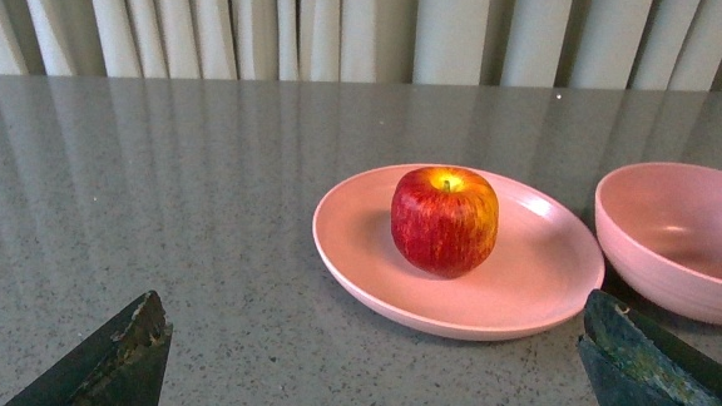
The hand is nearer to either the plate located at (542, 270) or the apple, and that one is the apple.
The lateral move that lines the hand up with the bowl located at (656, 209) is 9.7 inches right.
Looking down the gripper's axis, the fingertips are behind the bowl by 9.5 inches.
